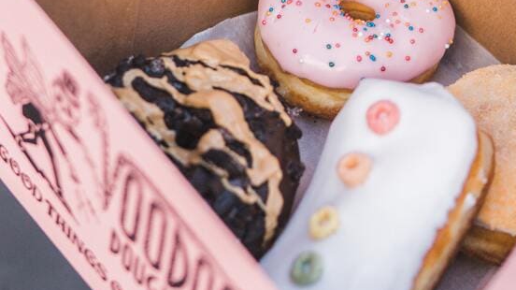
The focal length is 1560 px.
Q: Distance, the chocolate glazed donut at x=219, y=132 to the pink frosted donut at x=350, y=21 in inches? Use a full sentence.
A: Going straight from the chocolate glazed donut at x=219, y=132 to the pink frosted donut at x=350, y=21 covers 4.6 in.
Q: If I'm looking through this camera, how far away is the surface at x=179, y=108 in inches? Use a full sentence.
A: In camera coordinates, the surface at x=179, y=108 has a depth of 24.6 in.
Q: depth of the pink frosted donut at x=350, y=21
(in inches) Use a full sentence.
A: The pink frosted donut at x=350, y=21 lies at roughly 27.9 in from the camera.
